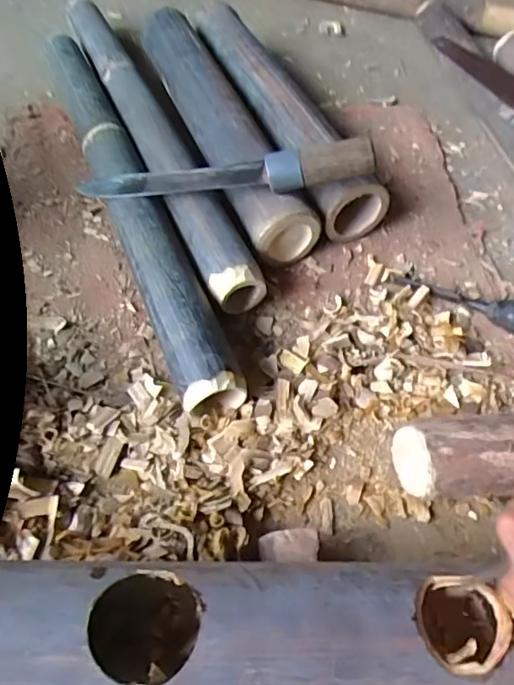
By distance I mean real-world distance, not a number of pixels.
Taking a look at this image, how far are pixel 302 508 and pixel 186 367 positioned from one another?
0.522 ft

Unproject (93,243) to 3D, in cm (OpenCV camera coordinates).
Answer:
(-18.9, -11.4, 58.3)

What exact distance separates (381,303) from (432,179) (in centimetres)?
23.2

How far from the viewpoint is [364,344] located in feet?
1.68

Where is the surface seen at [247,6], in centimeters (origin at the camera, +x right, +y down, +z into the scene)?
(-1.7, -60.7, 90.9)

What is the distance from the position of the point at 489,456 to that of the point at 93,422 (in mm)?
333

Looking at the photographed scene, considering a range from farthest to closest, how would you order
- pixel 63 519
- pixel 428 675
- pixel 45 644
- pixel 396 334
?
1. pixel 396 334
2. pixel 63 519
3. pixel 428 675
4. pixel 45 644

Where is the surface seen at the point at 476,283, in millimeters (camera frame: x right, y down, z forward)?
(252, -68, 579)

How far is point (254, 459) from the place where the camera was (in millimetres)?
443

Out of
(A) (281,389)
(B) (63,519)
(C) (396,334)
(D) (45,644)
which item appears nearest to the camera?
(D) (45,644)

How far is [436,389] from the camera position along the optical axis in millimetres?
501

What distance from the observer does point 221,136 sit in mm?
600

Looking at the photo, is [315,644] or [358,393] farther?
[358,393]

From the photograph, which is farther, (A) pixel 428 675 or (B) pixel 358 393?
(B) pixel 358 393

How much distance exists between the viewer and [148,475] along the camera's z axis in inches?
17.46

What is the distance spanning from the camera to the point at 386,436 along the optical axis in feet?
1.57

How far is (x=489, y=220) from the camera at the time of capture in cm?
64.2

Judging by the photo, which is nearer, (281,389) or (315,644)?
(315,644)

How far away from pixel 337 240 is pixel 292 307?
0.350 ft

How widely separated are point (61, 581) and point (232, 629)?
0.10 m

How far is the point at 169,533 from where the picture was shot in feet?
1.28

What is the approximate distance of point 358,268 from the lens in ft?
1.89

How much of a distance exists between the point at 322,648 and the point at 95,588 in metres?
0.14
